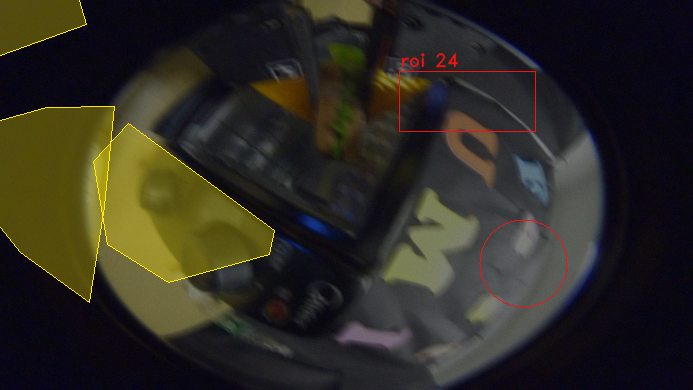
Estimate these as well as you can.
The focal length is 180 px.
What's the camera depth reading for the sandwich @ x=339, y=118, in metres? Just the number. 0.113
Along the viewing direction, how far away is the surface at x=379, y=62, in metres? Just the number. 0.060
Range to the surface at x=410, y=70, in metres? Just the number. 0.059
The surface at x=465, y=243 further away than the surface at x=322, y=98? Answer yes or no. Yes
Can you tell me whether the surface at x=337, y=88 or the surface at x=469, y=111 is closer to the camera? surface at x=337, y=88
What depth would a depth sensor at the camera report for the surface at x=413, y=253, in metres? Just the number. 0.522
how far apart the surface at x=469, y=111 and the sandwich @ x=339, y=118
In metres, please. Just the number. 0.861
